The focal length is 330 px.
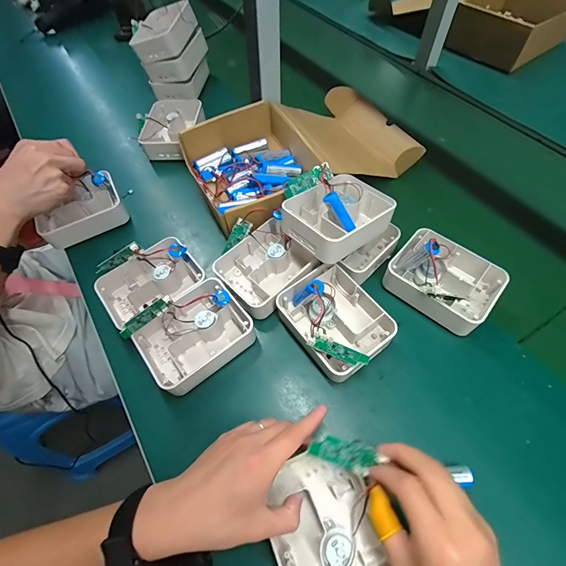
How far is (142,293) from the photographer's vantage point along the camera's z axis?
0.447 m

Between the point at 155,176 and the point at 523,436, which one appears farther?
the point at 155,176

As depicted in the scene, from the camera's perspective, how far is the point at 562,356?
0.413 meters

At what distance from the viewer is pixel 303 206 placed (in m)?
0.445

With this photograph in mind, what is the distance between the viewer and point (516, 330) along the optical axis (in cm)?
43.2

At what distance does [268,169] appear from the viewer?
0.556 meters

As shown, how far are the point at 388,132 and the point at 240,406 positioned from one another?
1.787ft

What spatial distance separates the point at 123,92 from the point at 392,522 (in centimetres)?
133.8

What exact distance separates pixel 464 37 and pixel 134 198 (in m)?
0.805

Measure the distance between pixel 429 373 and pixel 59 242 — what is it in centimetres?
56.1

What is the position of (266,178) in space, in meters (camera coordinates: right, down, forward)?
(-0.028, -0.175, 0.554)

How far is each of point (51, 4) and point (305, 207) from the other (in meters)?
1.014

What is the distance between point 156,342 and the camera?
432 millimetres

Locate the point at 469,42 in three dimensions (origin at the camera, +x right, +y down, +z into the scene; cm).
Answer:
(42.5, -54.7, 75.7)

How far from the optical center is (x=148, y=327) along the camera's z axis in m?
0.442

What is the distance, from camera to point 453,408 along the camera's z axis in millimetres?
380

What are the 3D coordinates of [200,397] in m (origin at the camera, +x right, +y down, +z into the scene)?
(-0.100, 0.139, 0.403)

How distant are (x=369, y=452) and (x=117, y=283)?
38.7cm

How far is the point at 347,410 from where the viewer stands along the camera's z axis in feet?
1.261

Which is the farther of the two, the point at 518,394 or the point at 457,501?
the point at 518,394

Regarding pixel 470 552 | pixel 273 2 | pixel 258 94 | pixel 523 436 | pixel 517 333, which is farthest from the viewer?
pixel 258 94

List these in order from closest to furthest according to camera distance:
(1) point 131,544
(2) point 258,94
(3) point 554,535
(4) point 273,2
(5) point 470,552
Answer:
(5) point 470,552 → (1) point 131,544 → (3) point 554,535 → (4) point 273,2 → (2) point 258,94
